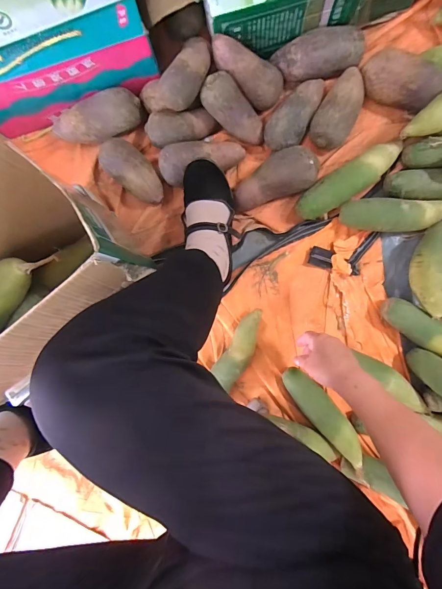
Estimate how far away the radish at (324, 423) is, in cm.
60.9
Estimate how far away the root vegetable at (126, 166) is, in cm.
61.8
